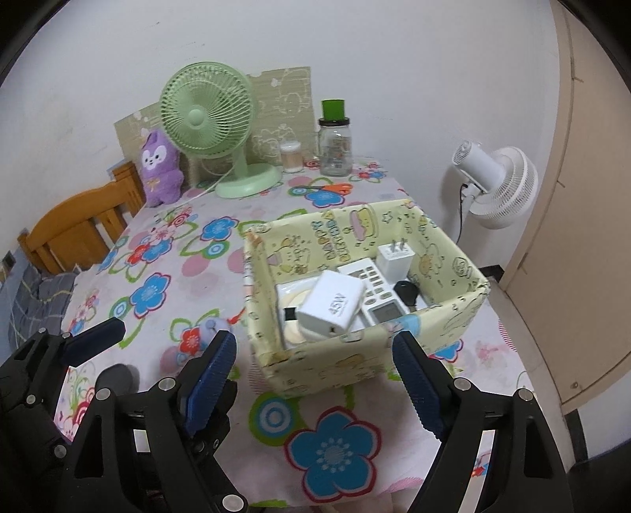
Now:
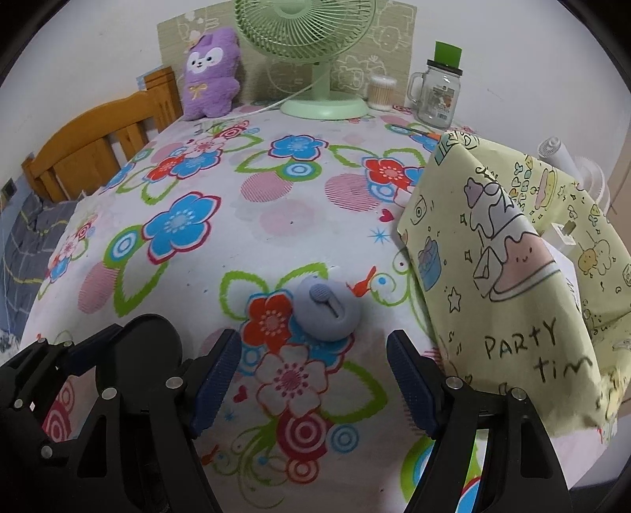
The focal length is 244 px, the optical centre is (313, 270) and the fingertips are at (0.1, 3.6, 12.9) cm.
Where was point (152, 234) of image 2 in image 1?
[135, 301]
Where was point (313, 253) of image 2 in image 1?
[214, 303]
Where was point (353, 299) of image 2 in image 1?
[226, 326]
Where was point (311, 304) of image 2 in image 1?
[206, 329]
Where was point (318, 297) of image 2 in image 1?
[208, 326]
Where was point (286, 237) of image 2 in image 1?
[202, 296]
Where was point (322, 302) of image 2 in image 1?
[211, 328]
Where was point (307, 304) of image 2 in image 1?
[204, 330]
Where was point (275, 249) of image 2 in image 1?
[196, 304]
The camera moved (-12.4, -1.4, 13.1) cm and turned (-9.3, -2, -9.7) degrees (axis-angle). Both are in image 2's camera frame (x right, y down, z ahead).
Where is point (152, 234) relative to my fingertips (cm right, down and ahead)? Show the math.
Same point in image 1: (135, 301)
Lens distortion: too large to triangulate
Estimated depth ≈ 19.5 cm
Right of the camera ≈ -15.4 cm
Down from the camera ≈ -3.4 cm
Offset = (right, down, depth) - fingertips = (-15.4, -3.4, 19.5) - (0.1, 3.6, 12.9) = (-15.5, -7.0, 6.6) cm
If I closed now, would that point be between the fingertips? no
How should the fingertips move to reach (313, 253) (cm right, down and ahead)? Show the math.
Same point in image 1: (214, 303)
Lens distortion: too large to triangulate
Estimated depth ≈ 17.9 cm
Right of the camera = (x - centre x) * depth / focal length = (313 - 313) * 17.9 / 244 = 0.0 cm
Down from the camera = (y - centre y) * depth / focal length = (253 - 270) * 17.9 / 244 = -1.2 cm
Offset = (right, down, depth) - fingertips = (0.0, -1.2, 17.9) - (0.1, 3.6, 12.9) = (-0.1, -4.8, 5.0) cm
If I closed now, would that point be between the fingertips? no
